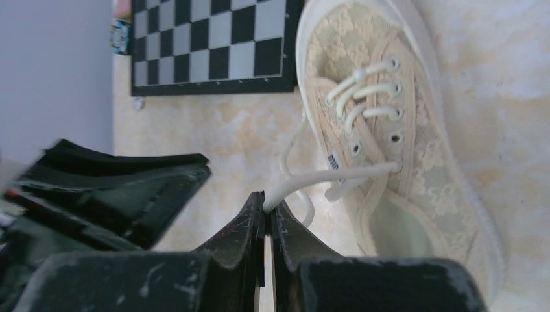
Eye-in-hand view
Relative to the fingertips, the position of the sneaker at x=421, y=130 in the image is higher.
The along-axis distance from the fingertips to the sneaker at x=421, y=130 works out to 3.5 cm.
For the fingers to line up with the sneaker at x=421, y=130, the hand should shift 8.8 cm to the right.
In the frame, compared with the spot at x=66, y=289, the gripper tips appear higher.
